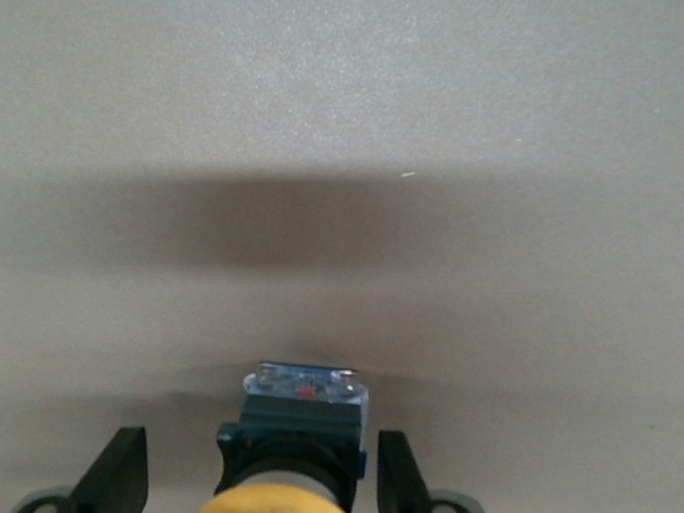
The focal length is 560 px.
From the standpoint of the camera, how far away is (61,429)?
7.13 inches

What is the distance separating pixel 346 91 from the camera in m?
0.16

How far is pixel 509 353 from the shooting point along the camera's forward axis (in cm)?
17.9

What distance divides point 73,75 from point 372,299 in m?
0.11

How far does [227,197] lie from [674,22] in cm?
13.7

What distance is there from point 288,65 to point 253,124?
2.0cm

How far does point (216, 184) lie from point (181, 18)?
0.161 feet

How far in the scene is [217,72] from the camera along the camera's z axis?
0.531ft

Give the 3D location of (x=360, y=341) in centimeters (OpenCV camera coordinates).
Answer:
(0.6, 2.7, 17.7)

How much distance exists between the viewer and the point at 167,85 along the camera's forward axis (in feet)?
0.53

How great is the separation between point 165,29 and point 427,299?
0.369ft

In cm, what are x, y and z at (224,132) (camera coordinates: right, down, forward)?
(-3.5, -3.7, 16.5)

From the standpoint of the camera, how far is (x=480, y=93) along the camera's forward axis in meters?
0.17

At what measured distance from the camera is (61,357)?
17.7 cm

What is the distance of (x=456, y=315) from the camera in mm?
177

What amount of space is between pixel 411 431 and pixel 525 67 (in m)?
0.12

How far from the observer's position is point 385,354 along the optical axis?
178 millimetres

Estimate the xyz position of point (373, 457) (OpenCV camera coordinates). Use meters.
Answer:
(0.010, 0.066, 0.184)
